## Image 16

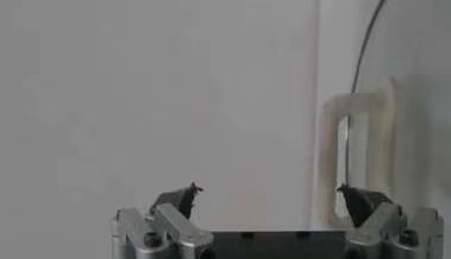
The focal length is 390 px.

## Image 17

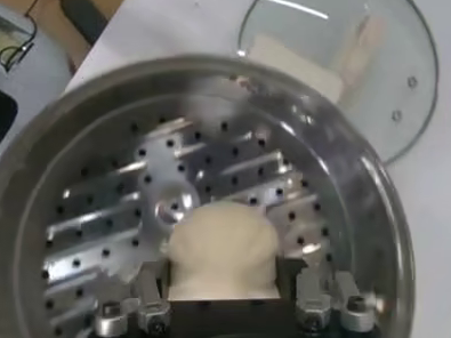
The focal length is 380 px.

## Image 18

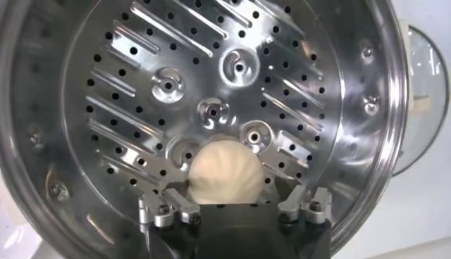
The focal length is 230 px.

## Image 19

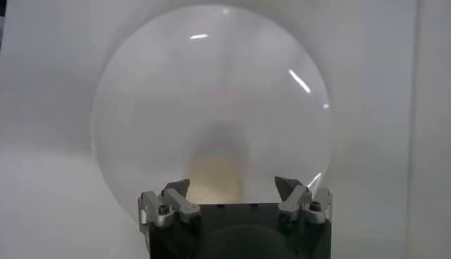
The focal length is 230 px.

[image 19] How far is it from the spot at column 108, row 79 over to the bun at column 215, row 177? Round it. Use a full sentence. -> The spot at column 108, row 79 and the bun at column 215, row 177 sit about 18 cm from each other.
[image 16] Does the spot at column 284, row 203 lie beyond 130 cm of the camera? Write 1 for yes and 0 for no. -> 0
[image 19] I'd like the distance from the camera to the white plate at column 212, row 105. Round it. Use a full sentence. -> The white plate at column 212, row 105 appears at a camera distance of 32 cm.
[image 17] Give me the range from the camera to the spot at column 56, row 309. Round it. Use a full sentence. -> The camera is separated from the spot at column 56, row 309 by 29 cm.
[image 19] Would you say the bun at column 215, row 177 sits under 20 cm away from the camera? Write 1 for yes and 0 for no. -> 0
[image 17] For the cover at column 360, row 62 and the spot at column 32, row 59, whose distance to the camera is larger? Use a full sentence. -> Between the cover at column 360, row 62 and the spot at column 32, row 59, the one lying at greater depth is the spot at column 32, row 59.
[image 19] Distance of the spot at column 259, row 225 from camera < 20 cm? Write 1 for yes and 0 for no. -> 1
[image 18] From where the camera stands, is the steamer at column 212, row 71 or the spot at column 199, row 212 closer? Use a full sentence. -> Of the steamer at column 212, row 71 and the spot at column 199, row 212, nearest the camera position is the spot at column 199, row 212.
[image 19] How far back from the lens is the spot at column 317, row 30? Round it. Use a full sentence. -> The distance between the camera and the spot at column 317, row 30 comes out to 36 cm.
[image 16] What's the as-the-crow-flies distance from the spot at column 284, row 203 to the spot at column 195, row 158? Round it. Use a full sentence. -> distance from the spot at column 284, row 203 to the spot at column 195, row 158 is roughly 14 cm
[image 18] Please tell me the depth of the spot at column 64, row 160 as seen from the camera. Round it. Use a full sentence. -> The distance between the lens and the spot at column 64, row 160 is 20 cm.
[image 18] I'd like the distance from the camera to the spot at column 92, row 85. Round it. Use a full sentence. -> The estimated depth of the spot at column 92, row 85 from the camera is 21 cm.
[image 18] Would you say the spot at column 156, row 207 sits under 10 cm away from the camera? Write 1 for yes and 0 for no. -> 0
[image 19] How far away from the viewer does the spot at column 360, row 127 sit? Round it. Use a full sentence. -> Looking through the camera, the spot at column 360, row 127 is about 36 cm away.
